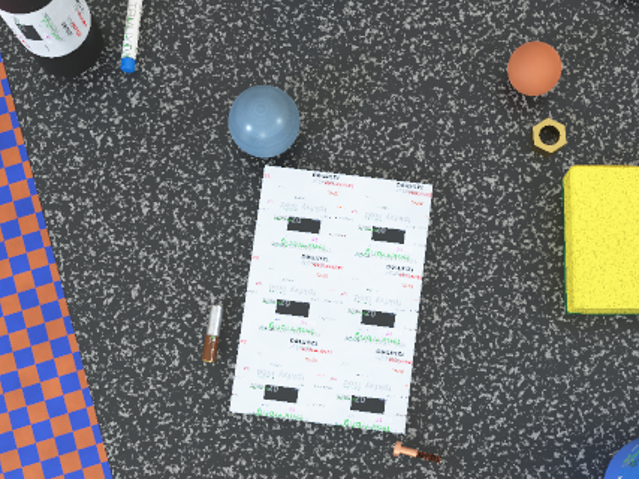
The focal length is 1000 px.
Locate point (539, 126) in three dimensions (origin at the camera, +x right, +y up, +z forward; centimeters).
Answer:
(17.7, 9.0, 80.6)

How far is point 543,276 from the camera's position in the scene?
0.791 meters

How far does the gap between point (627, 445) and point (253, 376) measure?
11.44 inches

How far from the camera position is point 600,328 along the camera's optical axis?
780 millimetres

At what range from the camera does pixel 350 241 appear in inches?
31.05

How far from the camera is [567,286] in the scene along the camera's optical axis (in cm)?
77.6

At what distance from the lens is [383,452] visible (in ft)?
2.504

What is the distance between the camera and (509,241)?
2.620 feet

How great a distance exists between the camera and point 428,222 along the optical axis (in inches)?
31.67

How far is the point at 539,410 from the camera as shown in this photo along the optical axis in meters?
0.767

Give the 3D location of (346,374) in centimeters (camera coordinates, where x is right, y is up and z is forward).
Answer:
(2.1, -10.4, 76.4)

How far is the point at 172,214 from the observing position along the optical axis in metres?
0.813

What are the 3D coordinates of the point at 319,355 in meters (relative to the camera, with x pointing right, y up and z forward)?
(0.000, -0.090, 0.769)
